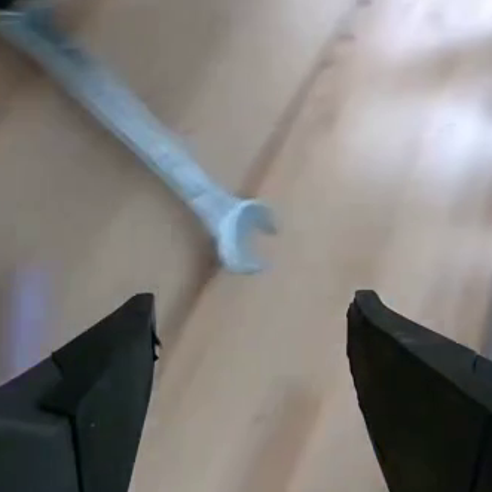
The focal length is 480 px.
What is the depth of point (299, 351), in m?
0.209
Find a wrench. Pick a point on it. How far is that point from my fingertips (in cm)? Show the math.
Where the fingertips would meet: pixel (254, 318), depth ~ 11.0 cm
Wrench: pixel (234, 216), depth ~ 18.5 cm
Ahead = object depth - fingertip depth = 18.5 - 11.0 = 7.5 cm
Right of the fingertips ~ -0.1 cm
Down from the fingertips ~ -2.6 cm
Distance = sqrt(ahead**2 + right**2 + down**2) = sqrt(7.5**2 + (-0.1)**2 + (-2.6)**2) = 7.9 cm
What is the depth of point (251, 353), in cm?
19.1
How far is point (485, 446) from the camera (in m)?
0.060
